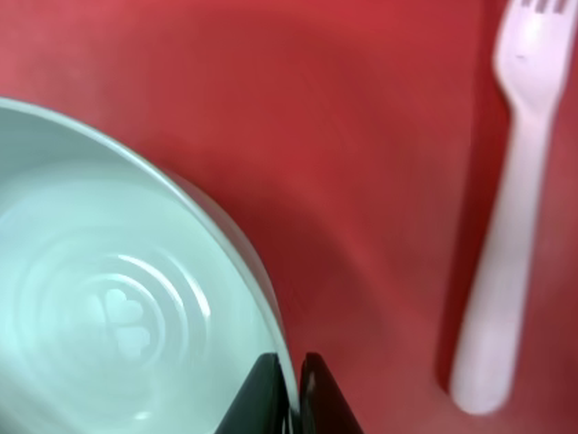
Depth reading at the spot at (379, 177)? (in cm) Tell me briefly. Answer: The camera is 14.5 cm from the spot at (379, 177).
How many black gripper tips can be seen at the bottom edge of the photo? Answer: Two black gripper tips can be seen.
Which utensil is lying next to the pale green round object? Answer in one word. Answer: Fork
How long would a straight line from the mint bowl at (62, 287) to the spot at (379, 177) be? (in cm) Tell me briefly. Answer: Close to 10.1 cm.
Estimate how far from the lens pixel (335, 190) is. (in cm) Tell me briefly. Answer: Maybe 14.4 cm.
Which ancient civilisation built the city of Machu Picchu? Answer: The Inca civilisation built Machu Picchu.
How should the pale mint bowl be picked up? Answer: Pinch its rim gently between the fingers and lift it slowly while keeping it level.
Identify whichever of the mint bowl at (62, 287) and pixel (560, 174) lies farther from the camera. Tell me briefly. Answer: Pixel (560, 174), by depth.
